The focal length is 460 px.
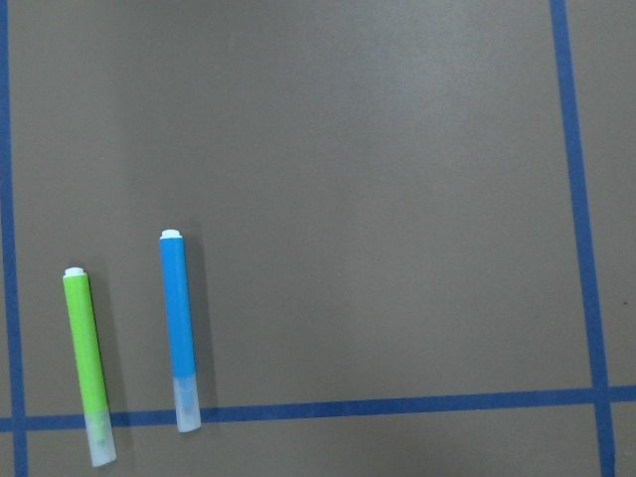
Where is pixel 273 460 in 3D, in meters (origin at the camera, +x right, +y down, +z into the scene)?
(-0.030, 0.150, 0.307)

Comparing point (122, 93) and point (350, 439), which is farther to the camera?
point (122, 93)

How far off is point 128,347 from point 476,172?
266 mm

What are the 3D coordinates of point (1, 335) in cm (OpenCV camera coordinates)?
(-22.8, 7.1, 32.8)

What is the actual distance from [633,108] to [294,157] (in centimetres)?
22.6

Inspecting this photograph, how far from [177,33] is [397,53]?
0.157 m

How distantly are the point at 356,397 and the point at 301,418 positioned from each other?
1.55 inches

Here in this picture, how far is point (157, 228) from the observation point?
32.3 cm

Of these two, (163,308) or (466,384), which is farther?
(163,308)

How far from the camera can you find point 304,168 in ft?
1.036

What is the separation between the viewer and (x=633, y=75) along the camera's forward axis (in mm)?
300

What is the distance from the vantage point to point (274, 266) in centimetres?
31.4

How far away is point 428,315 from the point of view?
11.92 inches

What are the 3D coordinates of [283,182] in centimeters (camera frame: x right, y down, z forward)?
(-2.4, -3.8, 31.7)

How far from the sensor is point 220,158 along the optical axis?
0.322m

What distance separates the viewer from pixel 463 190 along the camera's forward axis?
1.001 feet

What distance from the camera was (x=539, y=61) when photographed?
306 mm

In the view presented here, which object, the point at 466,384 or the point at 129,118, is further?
the point at 129,118

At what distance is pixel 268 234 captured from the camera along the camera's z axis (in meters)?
0.315

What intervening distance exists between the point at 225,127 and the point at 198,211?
62mm

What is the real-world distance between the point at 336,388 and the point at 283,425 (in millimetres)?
44
